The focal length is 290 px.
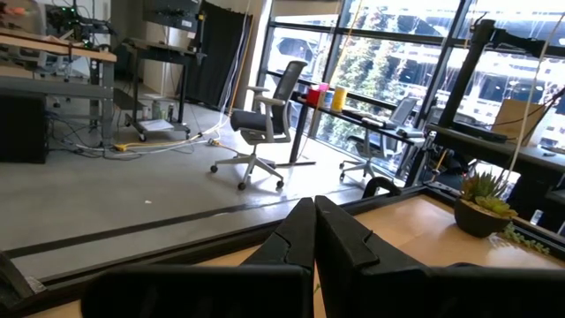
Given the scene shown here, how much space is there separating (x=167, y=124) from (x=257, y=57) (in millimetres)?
2191

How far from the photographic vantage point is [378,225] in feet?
1.715

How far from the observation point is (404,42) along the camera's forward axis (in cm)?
327.5

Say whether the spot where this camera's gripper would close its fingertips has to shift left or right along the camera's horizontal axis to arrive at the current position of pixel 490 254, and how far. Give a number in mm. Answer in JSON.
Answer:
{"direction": "right", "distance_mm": 364}

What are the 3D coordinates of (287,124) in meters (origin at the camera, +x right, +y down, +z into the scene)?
(0.019, -0.318, 2.463)

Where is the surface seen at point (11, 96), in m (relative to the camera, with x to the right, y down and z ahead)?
(-1.783, -0.426, 1.846)

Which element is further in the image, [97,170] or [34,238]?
[97,170]

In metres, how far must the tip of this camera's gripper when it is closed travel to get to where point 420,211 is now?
0.606

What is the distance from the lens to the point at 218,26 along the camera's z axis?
4082 millimetres

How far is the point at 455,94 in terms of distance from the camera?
105.0cm

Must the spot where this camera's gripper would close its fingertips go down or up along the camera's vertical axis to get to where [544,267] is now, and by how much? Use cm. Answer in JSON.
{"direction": "down", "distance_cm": 17.3}

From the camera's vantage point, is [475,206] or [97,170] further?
[97,170]

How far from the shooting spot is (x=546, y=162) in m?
0.799

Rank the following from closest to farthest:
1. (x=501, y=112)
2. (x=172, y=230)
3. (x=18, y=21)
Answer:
(x=501, y=112) < (x=172, y=230) < (x=18, y=21)

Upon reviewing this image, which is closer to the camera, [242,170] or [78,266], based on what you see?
[78,266]

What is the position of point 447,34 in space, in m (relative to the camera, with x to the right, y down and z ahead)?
(1.707, -1.339, 2.981)

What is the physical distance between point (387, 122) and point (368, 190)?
1.656 metres

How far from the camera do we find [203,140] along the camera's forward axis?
3229 millimetres

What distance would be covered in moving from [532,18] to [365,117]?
1.778 m

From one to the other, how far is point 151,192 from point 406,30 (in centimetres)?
316.0

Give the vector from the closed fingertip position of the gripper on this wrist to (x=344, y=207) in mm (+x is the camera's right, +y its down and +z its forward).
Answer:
(99, 64, 416)

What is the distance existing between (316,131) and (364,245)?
3.987 m

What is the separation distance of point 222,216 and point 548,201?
5.267ft

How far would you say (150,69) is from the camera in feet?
12.589

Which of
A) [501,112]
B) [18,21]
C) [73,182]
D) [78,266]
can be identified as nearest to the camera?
[501,112]

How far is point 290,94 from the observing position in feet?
7.928

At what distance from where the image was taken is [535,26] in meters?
2.475
